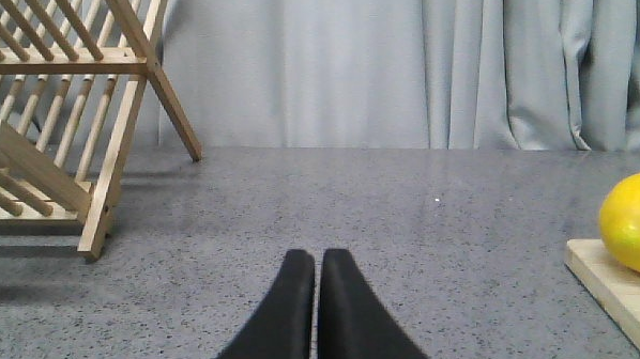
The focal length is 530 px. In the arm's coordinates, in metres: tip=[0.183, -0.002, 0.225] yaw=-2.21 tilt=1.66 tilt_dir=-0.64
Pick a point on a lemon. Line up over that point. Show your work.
Lemon: pixel (637, 223)
Spot straight below the gripper: below the image
Gap right in the image ≈ 0.189 m
Gap up in the image ≈ 0.182 m
Image right, in the arm's axes = (cos(yaw), sin(yaw)) = (cos(-2.21), sin(-2.21)) = (-0.597, -0.803)
Image up, in the arm's axes = (-sin(yaw), cos(yaw)) = (0.803, -0.597)
Move = gap right × image right + gap up × image up = 0.189 × (-0.597, -0.803) + 0.182 × (0.803, -0.597) = (0.033, -0.260) m
New position = tip + move = (0.183, -0.002) + (0.033, -0.260) = (0.216, -0.262) m
Distance to move = √(0.033² + (-0.260)²) = 0.262 m
Already lined up (within 0.02 m)? 0.262 ≥ 0.02, so no
